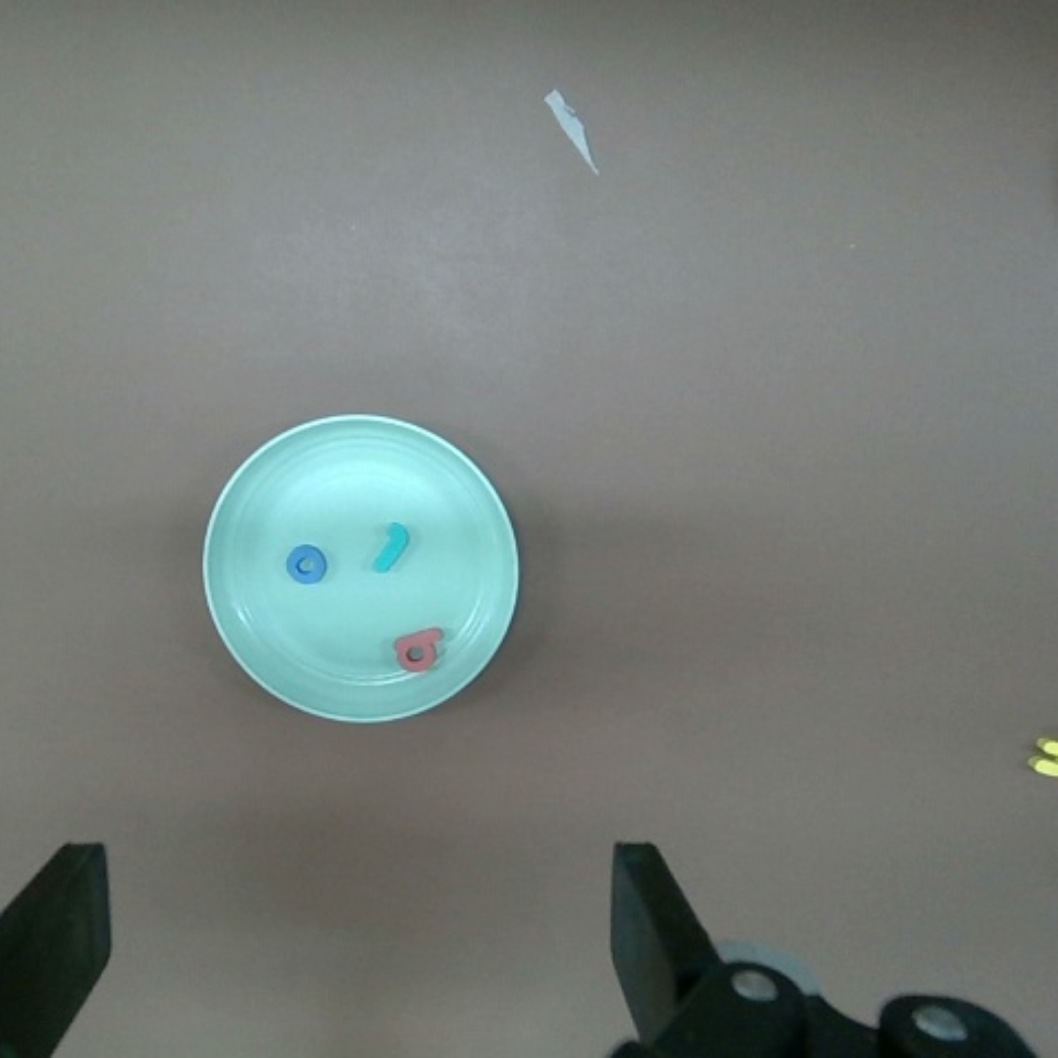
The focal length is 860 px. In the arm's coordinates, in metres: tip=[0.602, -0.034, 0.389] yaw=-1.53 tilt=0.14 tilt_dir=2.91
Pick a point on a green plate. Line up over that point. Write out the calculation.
Green plate: pixel (274, 635)
Where the gripper would land: (423, 501)
Error right in the picture ≈ -0.099 m
Error up in the picture ≈ -0.087 m
Picture right, in the arm's axes = (cos(yaw), sin(yaw)) = (cos(-1.53), sin(-1.53)) = (0.041, -0.999)
Picture up, in the arm's axes = (-sin(yaw), cos(yaw)) = (0.999, 0.041)
Move = error right × picture right + error up × picture up = -0.099 × (0.041, -0.999) + (-0.087) × (0.999, 0.041) = (-0.091, 0.095) m
Goal = tip + move = (0.602, -0.034) + (-0.091, 0.095) = (0.511, 0.061) m
Length of the move = √((-0.091)² + 0.095²) = 0.132 m
Lined up before the move (within 0.02 m)? 0.132 ≥ 0.02, so no
